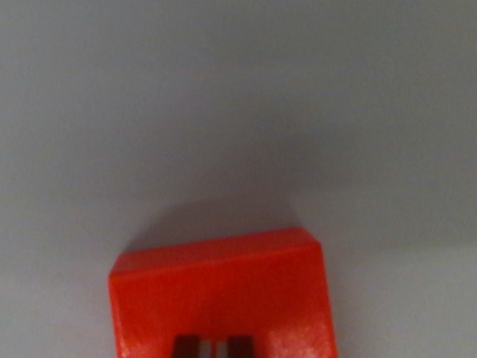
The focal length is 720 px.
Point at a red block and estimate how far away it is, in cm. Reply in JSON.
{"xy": [229, 296], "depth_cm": 15.0}
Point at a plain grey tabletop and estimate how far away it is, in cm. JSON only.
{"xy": [211, 36], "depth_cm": 16.7}
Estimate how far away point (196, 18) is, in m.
0.167
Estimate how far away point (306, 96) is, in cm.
16.9
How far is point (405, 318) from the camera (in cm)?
17.2
